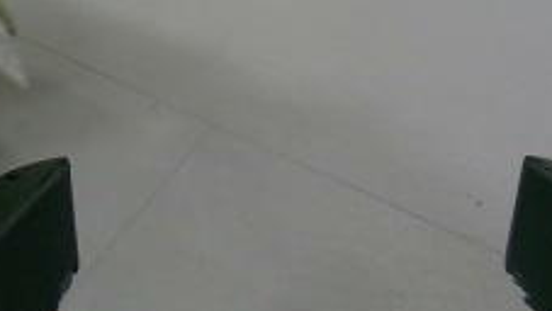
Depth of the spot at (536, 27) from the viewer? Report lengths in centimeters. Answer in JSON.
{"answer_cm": 22.2}
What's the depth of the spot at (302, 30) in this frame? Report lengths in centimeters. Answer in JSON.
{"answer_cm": 22.5}
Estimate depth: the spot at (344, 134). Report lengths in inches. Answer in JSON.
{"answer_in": 7.5}
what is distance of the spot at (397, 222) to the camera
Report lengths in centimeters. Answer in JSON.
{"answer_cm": 16.9}
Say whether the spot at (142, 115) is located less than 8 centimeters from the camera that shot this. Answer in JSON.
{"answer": false}
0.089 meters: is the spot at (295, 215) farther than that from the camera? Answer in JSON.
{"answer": true}
